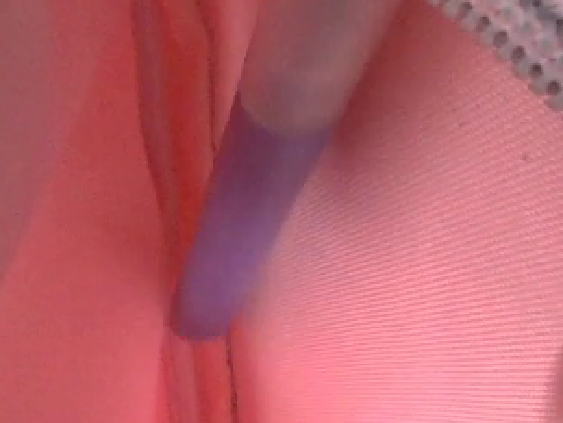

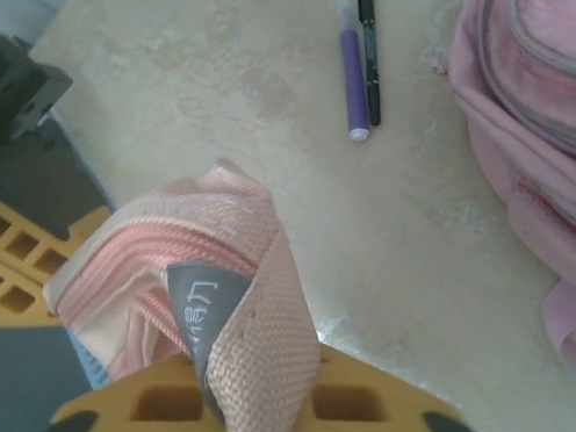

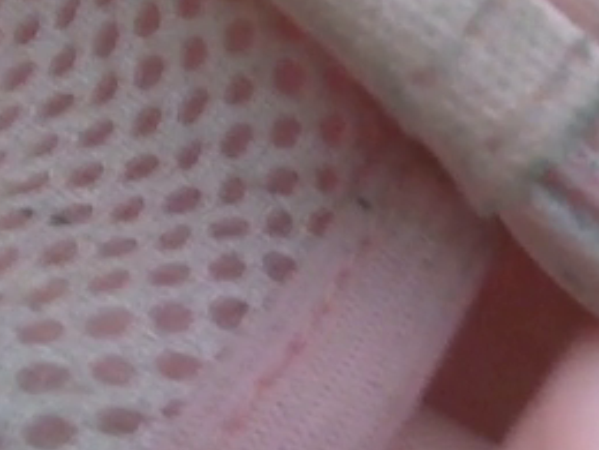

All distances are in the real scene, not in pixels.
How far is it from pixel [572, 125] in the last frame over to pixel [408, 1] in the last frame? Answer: Approximately 1.5cm.
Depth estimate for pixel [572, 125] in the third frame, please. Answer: Approximately 6.4cm.
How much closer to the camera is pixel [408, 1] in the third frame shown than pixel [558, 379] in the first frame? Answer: 3.0cm.
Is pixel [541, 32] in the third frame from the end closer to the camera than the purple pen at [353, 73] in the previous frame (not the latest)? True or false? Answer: True.
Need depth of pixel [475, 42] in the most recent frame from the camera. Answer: Approximately 6.5cm.
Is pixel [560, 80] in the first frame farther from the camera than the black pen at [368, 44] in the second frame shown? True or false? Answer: False.
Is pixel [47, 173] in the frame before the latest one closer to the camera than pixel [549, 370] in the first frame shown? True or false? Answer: False.
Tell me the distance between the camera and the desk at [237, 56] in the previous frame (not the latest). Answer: Approximately 45.2cm.
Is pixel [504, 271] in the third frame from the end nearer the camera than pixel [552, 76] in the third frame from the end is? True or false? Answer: False.
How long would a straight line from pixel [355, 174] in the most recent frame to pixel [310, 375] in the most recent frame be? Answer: Approximately 1.7cm.
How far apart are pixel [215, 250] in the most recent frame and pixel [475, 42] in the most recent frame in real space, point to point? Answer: Approximately 2.6cm.
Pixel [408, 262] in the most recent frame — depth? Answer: Approximately 7.1cm.
